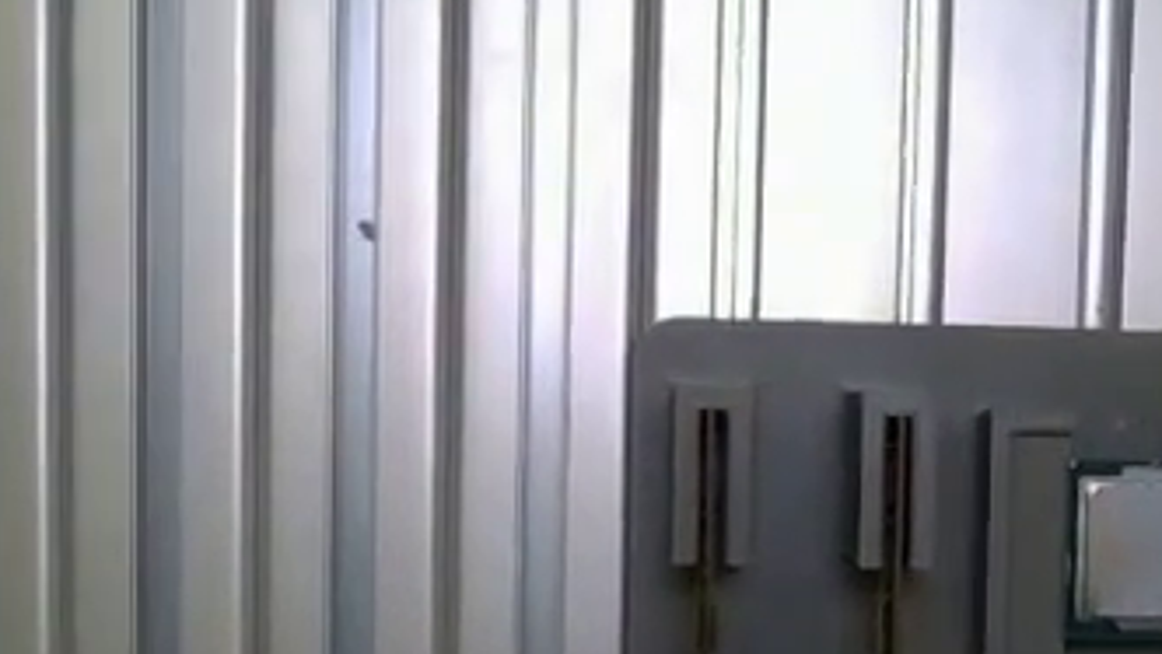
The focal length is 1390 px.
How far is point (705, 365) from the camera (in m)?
0.28
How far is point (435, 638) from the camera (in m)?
0.29
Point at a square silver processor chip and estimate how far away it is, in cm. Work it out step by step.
Position in the image: (1153, 554)
Opposite edges: (1153, 466), (1153, 634)
Span in pixels = 634 - 466 = 168 px
Actual span ≈ 3.5 cm
Distance = focal length · actual span / span in pixels = 1390 · 3.5 / 168 = 29.0 cm
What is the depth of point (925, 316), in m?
0.29
